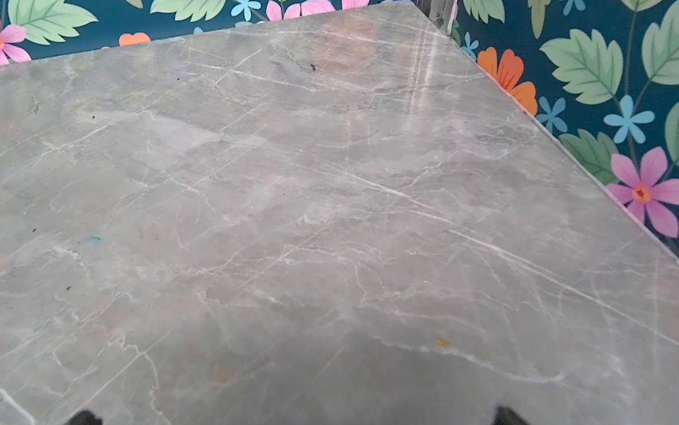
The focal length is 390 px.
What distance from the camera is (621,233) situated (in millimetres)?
242

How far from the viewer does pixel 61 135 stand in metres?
0.273

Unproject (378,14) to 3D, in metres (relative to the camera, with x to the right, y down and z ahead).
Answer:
(0.038, -0.194, 0.410)

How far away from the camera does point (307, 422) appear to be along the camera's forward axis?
166mm

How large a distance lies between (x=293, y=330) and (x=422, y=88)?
21.9 cm

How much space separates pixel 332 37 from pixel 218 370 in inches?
12.07

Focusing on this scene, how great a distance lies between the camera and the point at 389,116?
0.302m

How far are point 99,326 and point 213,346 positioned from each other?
6.2 cm

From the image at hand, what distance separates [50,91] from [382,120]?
0.286 m

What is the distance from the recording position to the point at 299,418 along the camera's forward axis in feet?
0.547

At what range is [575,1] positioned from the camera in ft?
1.073

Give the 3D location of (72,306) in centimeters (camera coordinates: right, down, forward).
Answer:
(-14.2, 4.7, 19.0)

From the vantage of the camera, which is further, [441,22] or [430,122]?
[441,22]

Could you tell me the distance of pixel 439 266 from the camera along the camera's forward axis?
0.722ft

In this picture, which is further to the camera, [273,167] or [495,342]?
[273,167]

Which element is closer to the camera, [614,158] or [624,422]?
[624,422]

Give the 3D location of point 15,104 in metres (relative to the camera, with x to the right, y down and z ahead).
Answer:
(-0.276, -0.086, 0.295)

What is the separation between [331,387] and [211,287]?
0.078 meters

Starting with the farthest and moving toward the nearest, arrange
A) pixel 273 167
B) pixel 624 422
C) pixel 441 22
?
pixel 441 22 > pixel 273 167 > pixel 624 422

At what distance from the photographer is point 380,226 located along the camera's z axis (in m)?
0.234

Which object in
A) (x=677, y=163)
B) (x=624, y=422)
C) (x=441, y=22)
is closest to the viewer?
(x=624, y=422)

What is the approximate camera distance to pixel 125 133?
0.908ft

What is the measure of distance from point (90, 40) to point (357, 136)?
311 millimetres
